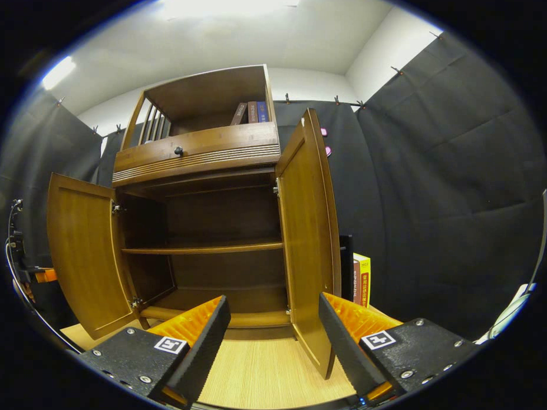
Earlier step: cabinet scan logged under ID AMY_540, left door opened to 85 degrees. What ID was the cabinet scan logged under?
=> AMY_540
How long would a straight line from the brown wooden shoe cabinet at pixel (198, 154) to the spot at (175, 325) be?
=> 509 mm
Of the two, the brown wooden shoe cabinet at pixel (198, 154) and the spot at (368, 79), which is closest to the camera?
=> The brown wooden shoe cabinet at pixel (198, 154)
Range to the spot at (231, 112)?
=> 965 mm
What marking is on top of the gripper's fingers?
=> Each has a black and white square marker that looks like a printed code.
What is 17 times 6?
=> 102
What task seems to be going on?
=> A gripper seems to be opening or closing the doors of a wooden cabinet.
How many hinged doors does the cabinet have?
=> The cabinet has two hinged doors.
